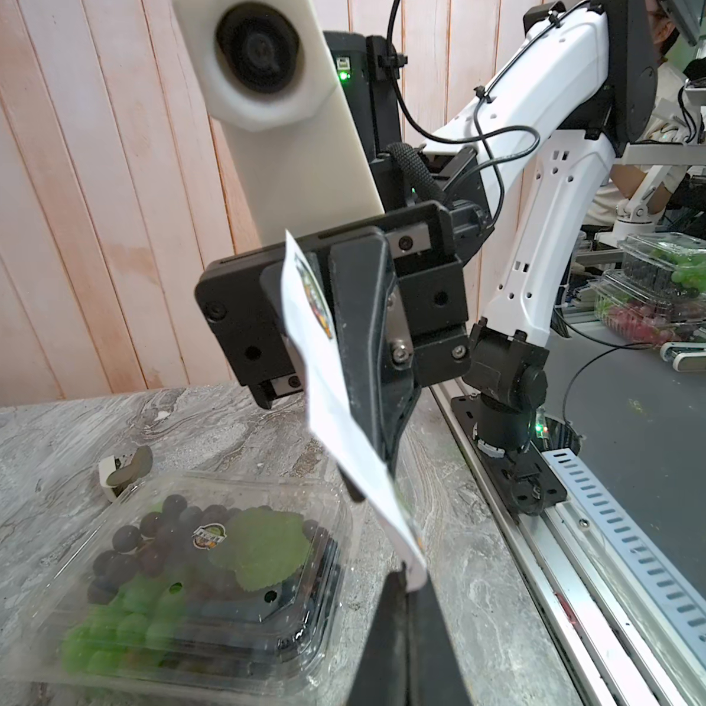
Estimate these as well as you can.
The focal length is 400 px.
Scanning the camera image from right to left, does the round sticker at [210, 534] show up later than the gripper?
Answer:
Yes.
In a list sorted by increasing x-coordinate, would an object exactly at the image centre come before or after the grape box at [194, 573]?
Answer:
After.
